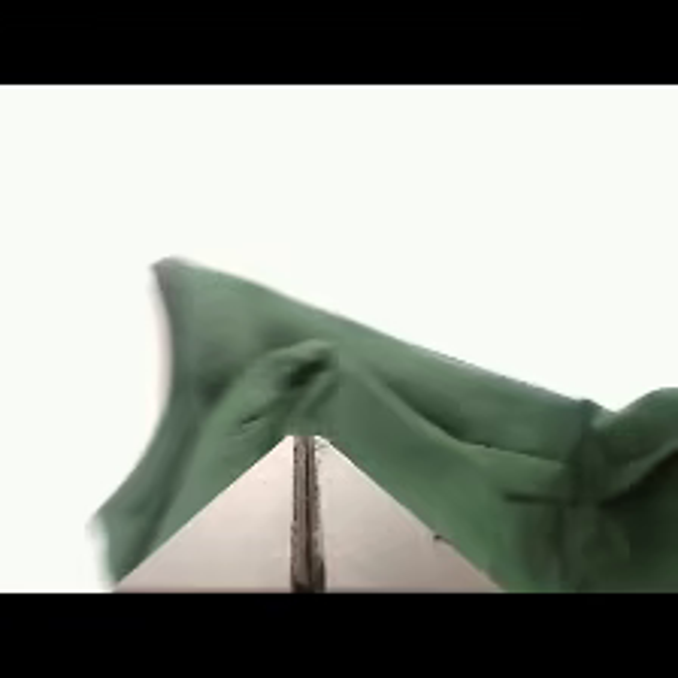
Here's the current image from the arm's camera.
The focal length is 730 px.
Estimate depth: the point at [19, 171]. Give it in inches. 14.5 inches
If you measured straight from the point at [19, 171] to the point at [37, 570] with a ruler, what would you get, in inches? 7.8 inches
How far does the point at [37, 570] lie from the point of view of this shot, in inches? 13.7 inches
